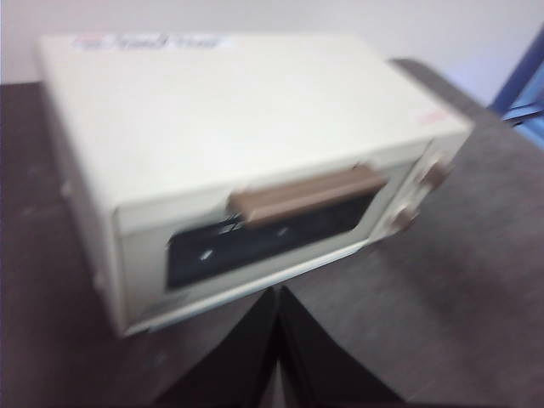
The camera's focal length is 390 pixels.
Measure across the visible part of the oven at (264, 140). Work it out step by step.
True size ≈ 26.8 cm
Opposite edges: (243, 34), (291, 277)
Apparent size = √((291 − 243)² + (277 − 34)²) = 248 px
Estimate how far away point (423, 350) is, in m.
0.439
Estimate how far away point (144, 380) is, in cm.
34.7
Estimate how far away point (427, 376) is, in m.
0.418
